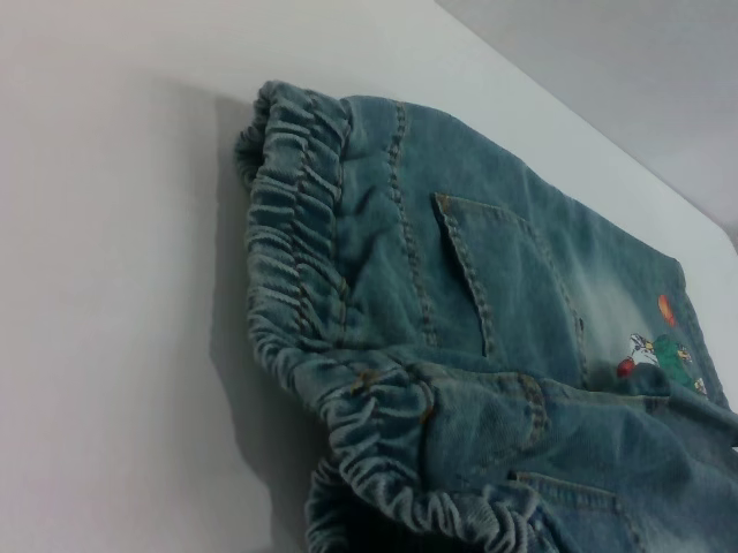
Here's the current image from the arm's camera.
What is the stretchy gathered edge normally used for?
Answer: It keeps the garment snug around the wearer's waist.
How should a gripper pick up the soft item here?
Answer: Pinch a fold of fabric and lift gently
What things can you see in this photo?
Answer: Denim garment, pale surface
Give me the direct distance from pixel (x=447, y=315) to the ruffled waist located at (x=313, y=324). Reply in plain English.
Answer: It comes to 9.3 cm.
